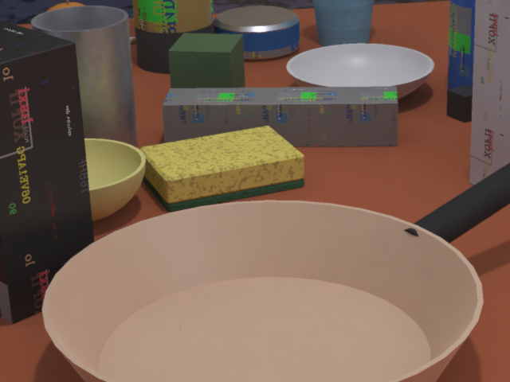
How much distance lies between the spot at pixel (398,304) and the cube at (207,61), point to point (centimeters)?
39.2 cm.
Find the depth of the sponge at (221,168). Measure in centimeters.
91.1 cm.
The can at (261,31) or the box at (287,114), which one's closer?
The box.
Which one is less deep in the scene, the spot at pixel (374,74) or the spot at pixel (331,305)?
The spot at pixel (331,305).
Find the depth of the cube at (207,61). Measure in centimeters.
108.3 cm.
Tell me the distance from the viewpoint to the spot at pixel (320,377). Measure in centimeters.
68.8 cm.
